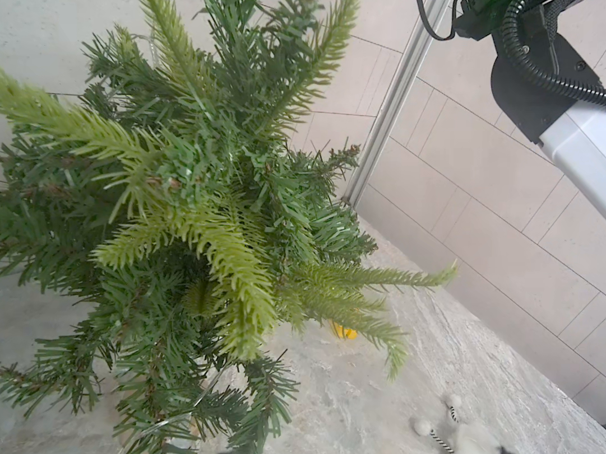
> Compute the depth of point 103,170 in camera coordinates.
15.8 centimeters
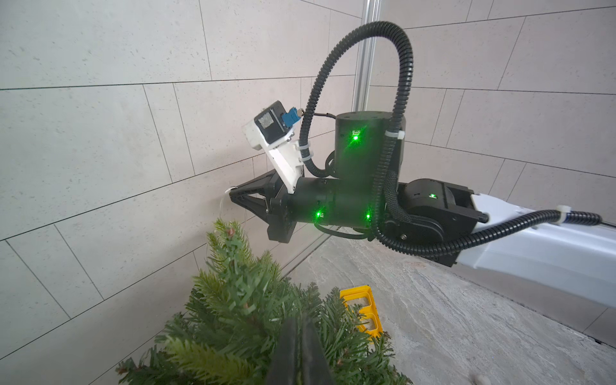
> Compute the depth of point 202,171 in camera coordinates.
37.4 centimeters
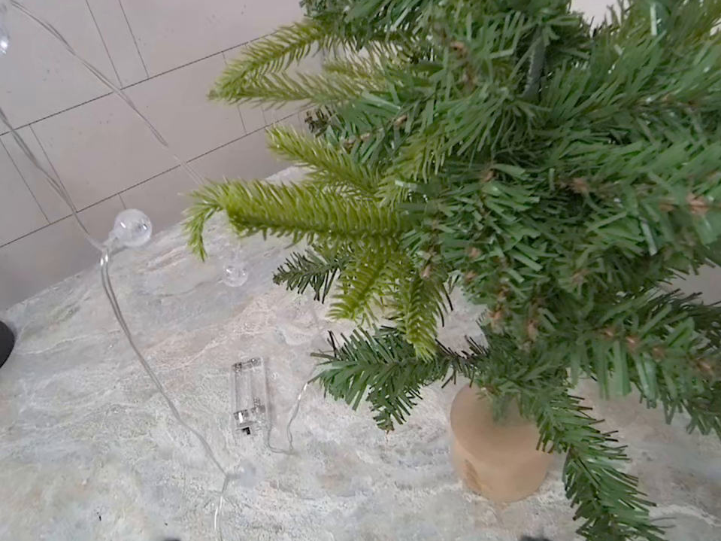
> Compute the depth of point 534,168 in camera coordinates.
19.3 centimeters
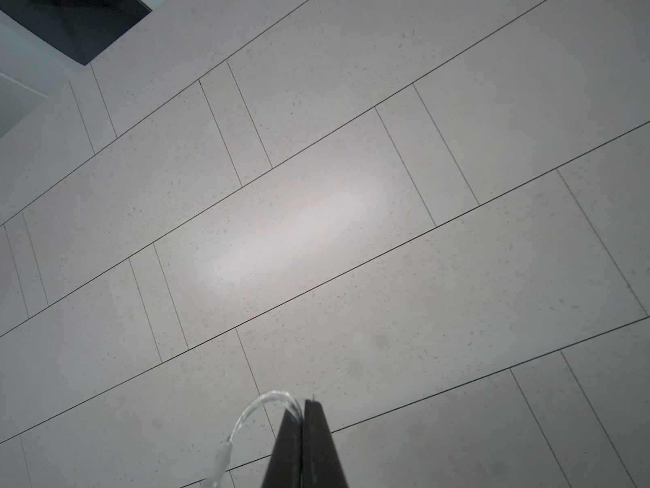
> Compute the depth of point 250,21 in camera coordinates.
28.9 centimeters
